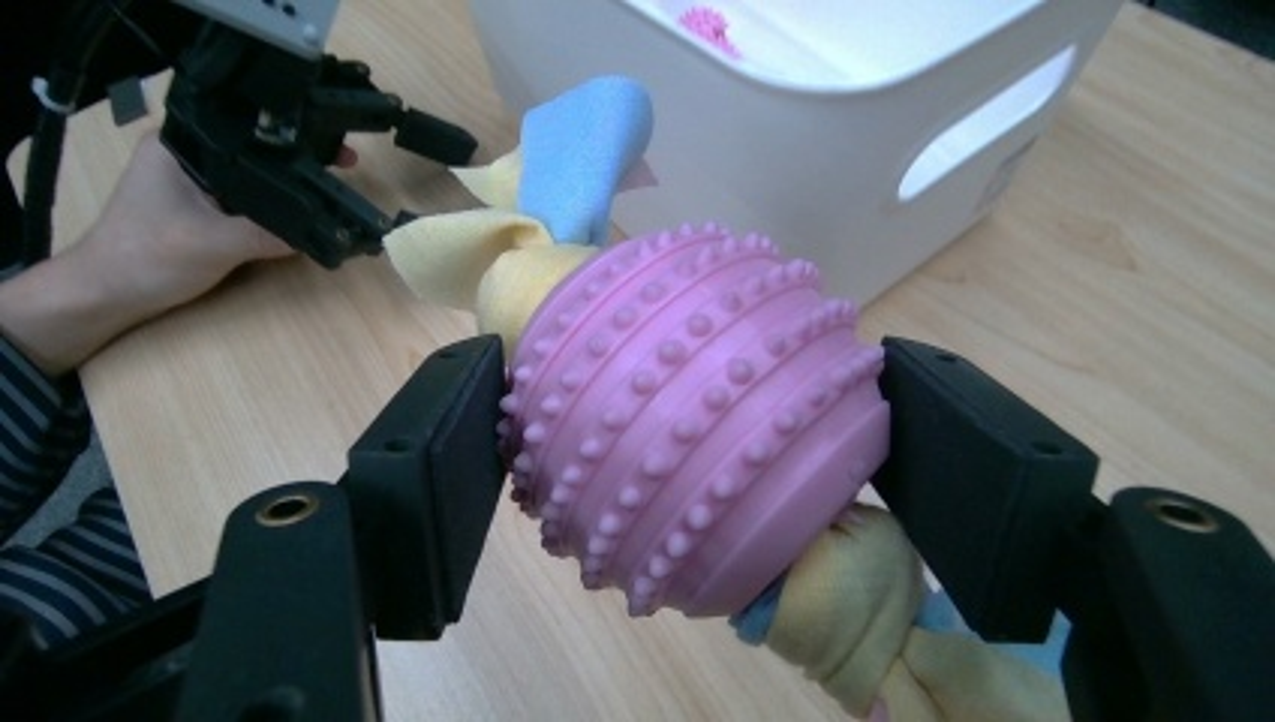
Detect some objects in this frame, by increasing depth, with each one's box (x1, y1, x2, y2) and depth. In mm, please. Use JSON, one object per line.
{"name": "pink object", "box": [502, 226, 887, 617], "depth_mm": 95}
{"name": "white plastic bin", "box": [469, 0, 1122, 304], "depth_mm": 175}

